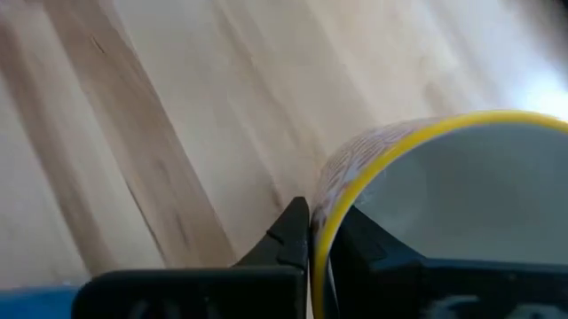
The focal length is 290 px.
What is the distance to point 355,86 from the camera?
8.53 inches

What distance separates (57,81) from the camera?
0.653 feet

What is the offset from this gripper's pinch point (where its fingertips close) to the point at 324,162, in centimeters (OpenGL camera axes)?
(1.4, 1.7, -9.7)

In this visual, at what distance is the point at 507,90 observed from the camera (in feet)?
0.741

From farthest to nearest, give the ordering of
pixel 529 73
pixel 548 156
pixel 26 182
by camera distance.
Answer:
pixel 529 73
pixel 26 182
pixel 548 156

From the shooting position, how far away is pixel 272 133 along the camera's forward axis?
0.676ft

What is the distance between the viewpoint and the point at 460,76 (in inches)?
8.84

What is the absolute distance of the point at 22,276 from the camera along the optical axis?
179mm

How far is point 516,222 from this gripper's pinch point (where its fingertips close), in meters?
0.079

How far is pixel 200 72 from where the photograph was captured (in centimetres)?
20.9

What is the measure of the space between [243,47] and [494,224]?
189 mm

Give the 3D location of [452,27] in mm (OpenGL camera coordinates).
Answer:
(131, 107, -231)

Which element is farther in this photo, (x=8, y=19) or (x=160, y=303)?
(x=8, y=19)

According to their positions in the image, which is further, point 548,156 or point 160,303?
point 548,156

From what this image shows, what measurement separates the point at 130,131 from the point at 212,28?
9.6 centimetres

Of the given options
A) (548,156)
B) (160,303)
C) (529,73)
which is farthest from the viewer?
(529,73)

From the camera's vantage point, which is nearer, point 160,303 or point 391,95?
point 160,303

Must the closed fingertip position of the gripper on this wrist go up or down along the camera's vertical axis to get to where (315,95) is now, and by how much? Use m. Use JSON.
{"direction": "up", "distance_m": 0.066}

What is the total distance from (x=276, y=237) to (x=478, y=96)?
0.736 feet

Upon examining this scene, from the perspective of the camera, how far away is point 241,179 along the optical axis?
20.0 cm

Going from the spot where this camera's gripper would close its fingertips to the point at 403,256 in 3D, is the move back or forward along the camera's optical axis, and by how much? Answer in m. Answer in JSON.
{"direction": "back", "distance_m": 0.046}

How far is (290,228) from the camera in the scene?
0.077 meters

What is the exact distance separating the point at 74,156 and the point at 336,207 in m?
0.198

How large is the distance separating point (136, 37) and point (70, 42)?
0.045 metres

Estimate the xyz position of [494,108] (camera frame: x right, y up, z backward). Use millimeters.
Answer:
(160, 40, -223)

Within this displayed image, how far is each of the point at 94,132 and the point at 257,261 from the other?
0.190 m

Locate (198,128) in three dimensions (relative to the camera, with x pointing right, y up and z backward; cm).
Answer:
(-6.4, 2.2, -20.2)
